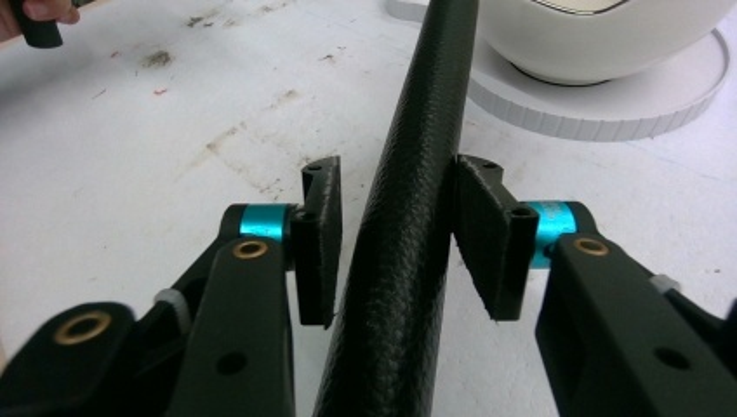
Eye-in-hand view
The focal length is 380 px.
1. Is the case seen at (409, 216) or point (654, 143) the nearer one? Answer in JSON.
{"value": "case seen at (409, 216)"}
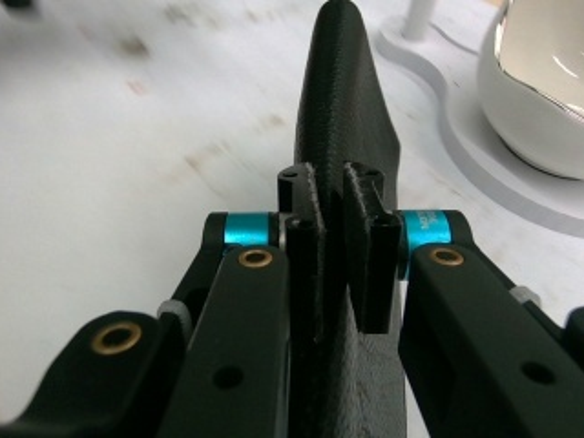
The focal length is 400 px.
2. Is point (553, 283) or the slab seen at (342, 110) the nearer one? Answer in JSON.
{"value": "slab seen at (342, 110)"}
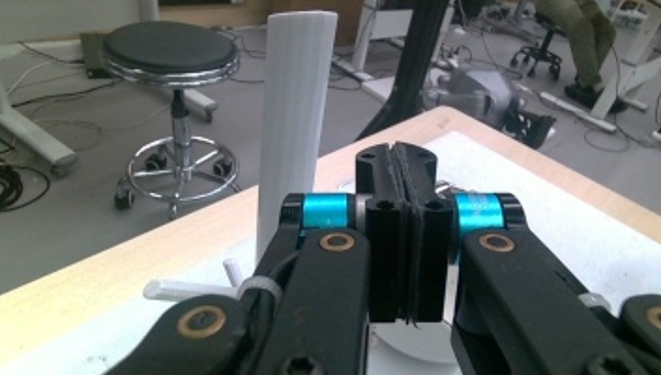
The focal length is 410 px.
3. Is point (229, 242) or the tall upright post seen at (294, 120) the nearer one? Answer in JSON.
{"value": "tall upright post seen at (294, 120)"}
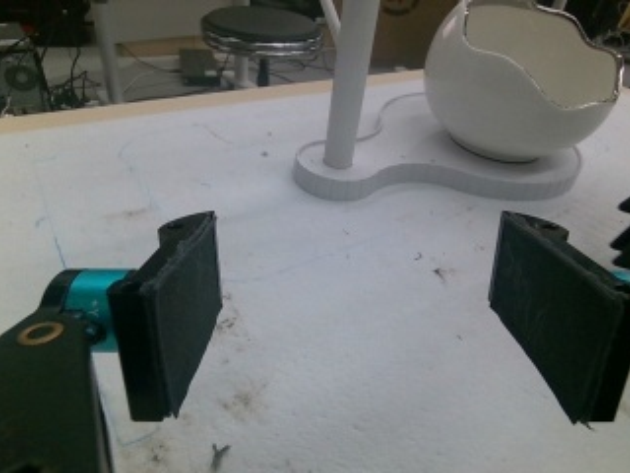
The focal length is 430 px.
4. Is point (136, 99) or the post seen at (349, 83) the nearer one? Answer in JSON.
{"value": "post seen at (349, 83)"}
